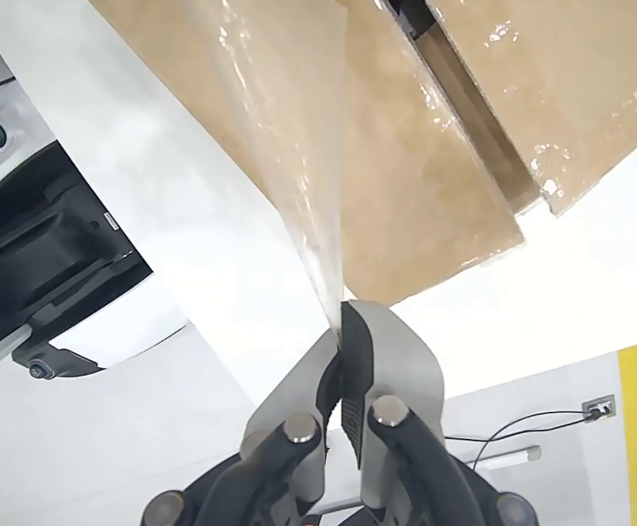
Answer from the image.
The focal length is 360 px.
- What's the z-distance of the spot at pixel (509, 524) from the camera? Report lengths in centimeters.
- 5.7cm
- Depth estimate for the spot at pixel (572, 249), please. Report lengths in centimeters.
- 37.8cm
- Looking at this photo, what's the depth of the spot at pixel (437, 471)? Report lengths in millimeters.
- 64mm
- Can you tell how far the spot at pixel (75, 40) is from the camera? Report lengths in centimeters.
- 37.7cm
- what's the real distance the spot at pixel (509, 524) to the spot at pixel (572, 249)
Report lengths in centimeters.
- 41.1cm
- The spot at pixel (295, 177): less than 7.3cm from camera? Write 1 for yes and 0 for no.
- 0
